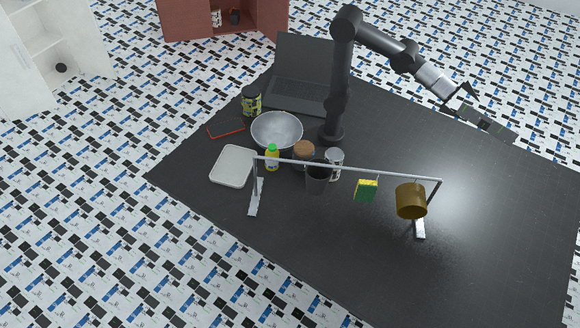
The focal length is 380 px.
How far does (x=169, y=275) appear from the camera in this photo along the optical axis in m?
1.717

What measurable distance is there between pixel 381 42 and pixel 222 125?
674 mm

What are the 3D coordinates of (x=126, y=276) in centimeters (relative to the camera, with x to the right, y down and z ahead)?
(-73.8, 50.9, 170.5)

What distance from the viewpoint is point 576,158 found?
2.298 metres

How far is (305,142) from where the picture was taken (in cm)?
133.2

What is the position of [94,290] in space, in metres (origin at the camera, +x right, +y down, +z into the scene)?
(-0.860, 0.556, 1.660)

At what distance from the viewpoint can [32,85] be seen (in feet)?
7.127

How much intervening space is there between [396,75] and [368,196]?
180.0 cm

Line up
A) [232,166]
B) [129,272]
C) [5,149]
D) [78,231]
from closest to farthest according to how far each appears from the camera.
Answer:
[232,166]
[129,272]
[78,231]
[5,149]

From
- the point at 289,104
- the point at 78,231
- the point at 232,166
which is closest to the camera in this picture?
the point at 232,166

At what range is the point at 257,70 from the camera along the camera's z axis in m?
2.675

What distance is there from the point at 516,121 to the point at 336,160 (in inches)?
72.16

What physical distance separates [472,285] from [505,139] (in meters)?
0.447

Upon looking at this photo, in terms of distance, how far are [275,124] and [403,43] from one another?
1.816 feet

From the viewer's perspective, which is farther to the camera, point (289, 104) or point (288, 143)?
point (289, 104)

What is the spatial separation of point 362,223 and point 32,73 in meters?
2.039

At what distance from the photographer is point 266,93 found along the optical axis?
1.607 meters

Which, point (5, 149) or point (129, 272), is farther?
point (5, 149)

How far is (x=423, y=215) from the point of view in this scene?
1126mm

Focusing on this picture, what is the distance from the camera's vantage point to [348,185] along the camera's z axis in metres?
1.341

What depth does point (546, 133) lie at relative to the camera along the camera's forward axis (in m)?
2.420

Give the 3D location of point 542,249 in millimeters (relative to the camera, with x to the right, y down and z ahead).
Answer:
(818, 278, 1219)
